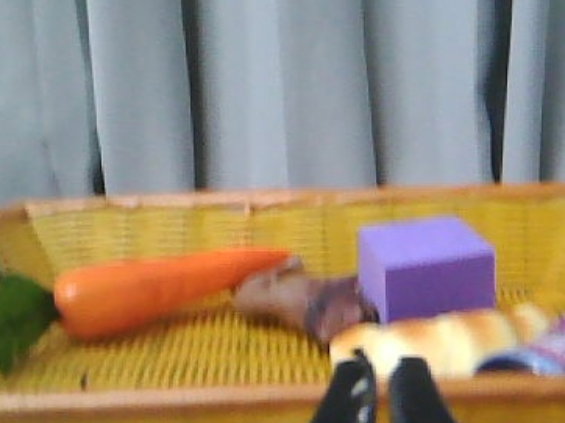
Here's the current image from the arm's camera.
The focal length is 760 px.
depth of the spot at pixel (38, 206)
Answer in cm. Leave out the unit.
Answer: 51.8
Tell which is farther away: the spot at pixel (0, 305) or the spot at pixel (358, 159).
Answer: spot at pixel (358, 159)
Work out how far the spot at pixel (214, 186) is from the camera's viewpoint. Answer in cm. Leave out the unit.
Answer: 69.7
which is nearer, the spot at pixel (131, 238) or the spot at pixel (294, 142)
Answer: spot at pixel (131, 238)
Camera-to-spot at pixel (434, 159) range in cm? Leave out the unit.
Answer: 65.8
